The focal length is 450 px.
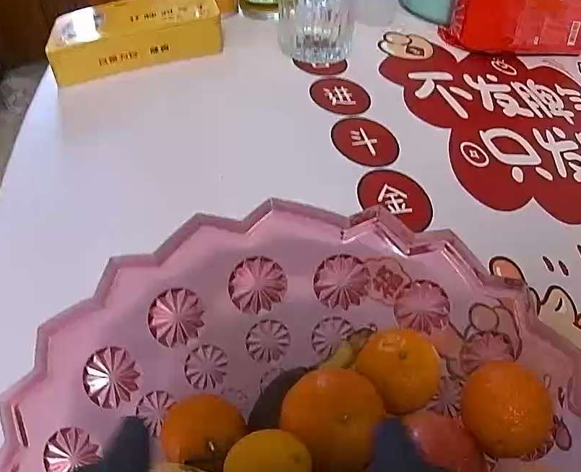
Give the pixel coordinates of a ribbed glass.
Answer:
[316,16]

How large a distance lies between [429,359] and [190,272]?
0.12 meters

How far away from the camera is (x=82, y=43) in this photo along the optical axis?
38.7cm

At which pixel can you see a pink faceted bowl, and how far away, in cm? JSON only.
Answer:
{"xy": [130, 301], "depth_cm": 19.6}

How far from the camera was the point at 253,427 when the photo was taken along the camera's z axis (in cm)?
19.3

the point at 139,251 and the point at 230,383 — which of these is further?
the point at 139,251

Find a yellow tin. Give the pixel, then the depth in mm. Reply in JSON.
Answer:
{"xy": [135, 35], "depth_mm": 401}

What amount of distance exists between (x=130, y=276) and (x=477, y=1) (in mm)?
487

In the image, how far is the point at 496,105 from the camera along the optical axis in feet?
1.39

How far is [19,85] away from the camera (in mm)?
1658

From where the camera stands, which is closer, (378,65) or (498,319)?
(498,319)

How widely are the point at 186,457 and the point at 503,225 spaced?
276 millimetres

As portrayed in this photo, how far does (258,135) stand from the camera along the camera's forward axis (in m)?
0.36

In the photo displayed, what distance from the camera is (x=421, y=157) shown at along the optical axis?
355mm

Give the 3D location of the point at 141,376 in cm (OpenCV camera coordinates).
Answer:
(-7.1, 6.6, 19.5)

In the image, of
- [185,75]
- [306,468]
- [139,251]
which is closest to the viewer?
[306,468]

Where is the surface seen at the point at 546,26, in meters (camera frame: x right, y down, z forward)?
(0.345, -0.298, 0.482)

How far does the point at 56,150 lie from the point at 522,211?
15.52 inches

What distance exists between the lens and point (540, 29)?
0.48m

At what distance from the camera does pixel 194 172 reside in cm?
33.0
